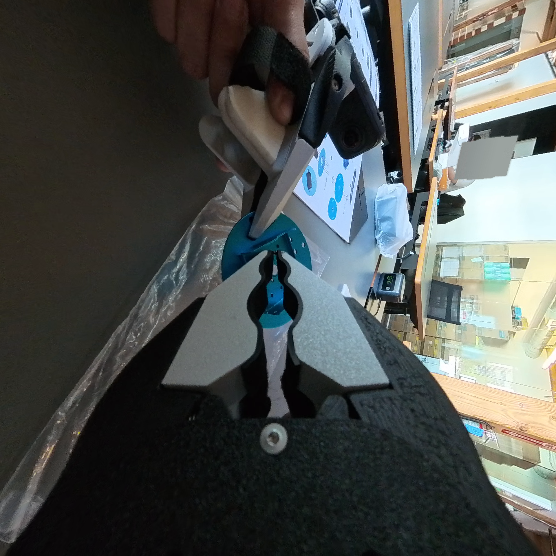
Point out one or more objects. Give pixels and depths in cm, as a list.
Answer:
- blue metal disc [237, 240]: 14.2 cm

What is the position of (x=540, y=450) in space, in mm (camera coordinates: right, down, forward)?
(3409, 2241, 3026)

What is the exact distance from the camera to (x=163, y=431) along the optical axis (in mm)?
51

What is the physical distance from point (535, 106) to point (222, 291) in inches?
312.30

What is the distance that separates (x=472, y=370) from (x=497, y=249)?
7.868 feet

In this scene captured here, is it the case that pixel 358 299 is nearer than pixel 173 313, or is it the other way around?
pixel 173 313

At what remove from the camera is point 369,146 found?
8.76 inches

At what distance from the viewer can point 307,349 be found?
74 mm

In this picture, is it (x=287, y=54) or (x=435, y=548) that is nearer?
(x=435, y=548)

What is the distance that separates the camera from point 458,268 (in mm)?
4517

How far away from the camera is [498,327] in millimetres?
3705

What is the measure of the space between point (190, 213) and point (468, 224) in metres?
6.179

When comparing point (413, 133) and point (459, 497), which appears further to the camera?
point (413, 133)

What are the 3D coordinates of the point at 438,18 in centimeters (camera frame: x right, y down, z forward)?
(93.4, -151.0, 136.0)

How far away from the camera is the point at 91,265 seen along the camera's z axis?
5.35 inches

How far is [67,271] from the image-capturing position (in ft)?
0.418

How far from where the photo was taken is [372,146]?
222 millimetres

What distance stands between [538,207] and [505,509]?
6542 millimetres
